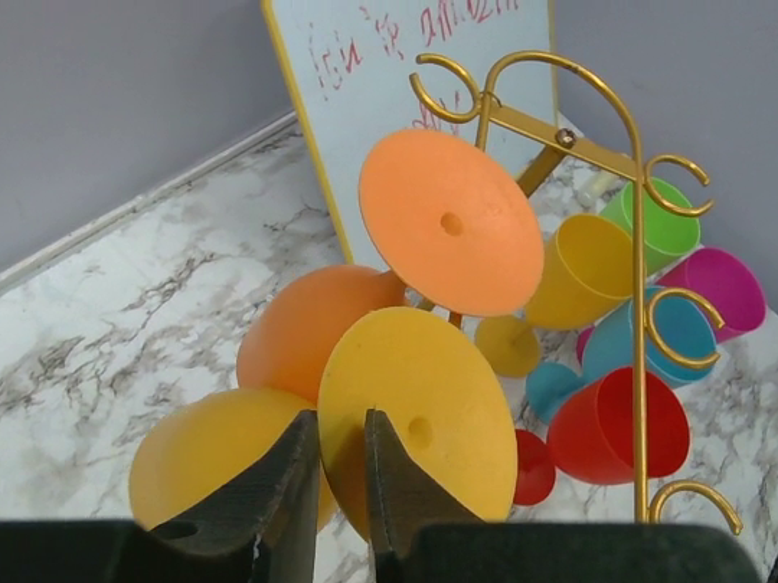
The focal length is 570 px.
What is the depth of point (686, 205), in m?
0.521
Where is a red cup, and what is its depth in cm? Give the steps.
Position in the image: (535, 482)
Edges: (533, 504), (536, 437)
Apparent size = sqrt((536 - 533)^2 + (504 - 437)^2) = 67 px
Physical size: about 6.7 cm
Distance = focal length * physical size / apparent size = 570 * 6.7 / 67 = 57.0 cm
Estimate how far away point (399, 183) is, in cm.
19.1
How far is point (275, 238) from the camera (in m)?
0.578
